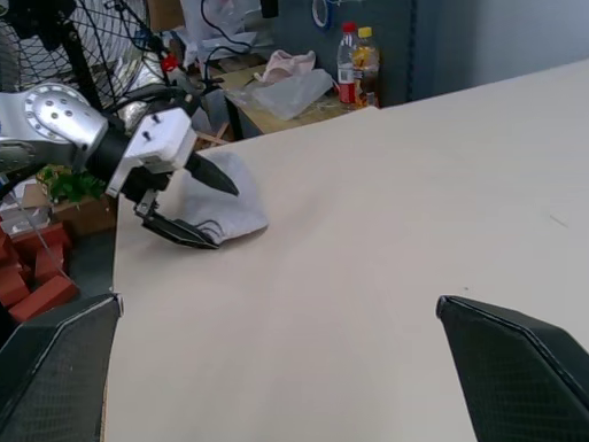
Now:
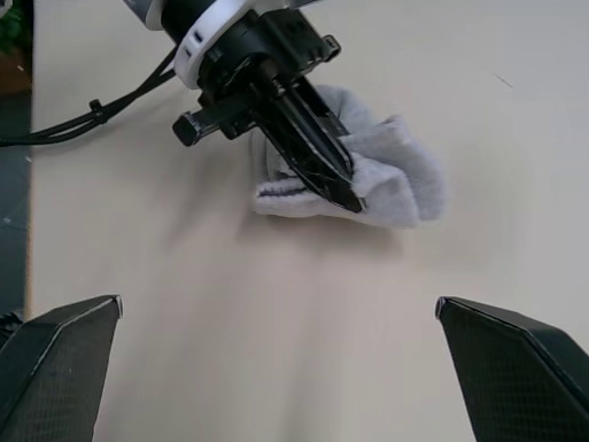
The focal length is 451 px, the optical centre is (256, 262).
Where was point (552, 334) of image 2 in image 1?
on the gripper
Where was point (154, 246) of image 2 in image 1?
[214, 394]
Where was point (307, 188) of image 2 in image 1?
moved
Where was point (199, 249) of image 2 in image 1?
[256, 398]
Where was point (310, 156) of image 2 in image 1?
moved
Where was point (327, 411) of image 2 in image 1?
out of view
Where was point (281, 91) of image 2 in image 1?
moved
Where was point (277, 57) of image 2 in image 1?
moved
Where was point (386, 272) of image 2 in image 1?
[445, 424]
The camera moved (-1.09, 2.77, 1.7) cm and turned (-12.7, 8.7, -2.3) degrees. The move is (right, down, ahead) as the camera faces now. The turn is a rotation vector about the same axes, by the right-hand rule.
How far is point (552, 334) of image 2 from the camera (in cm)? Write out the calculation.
In image 1: it moves with the camera, so can't triangulate
Depth ≈ 7.2 cm
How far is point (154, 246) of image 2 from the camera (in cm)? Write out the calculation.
In image 1: (214, 394)
Lens distortion: small
Corrected for the turn = (214, 394) rotated by (12.7, -8.7, 2.3) degrees = (143, 289)
Disparity in y = 289 - 246 = 43 px
Pixels from centre = 289 - 262 = 27 px
Depth = (focal length · move down - pixels from centre · move ahead) / disparity = (451 · 2.77 - 27 · 1.7) / 43 = (1249.27 - 45.9) / 43 = 1203.37 / 43 = 28.0 cm
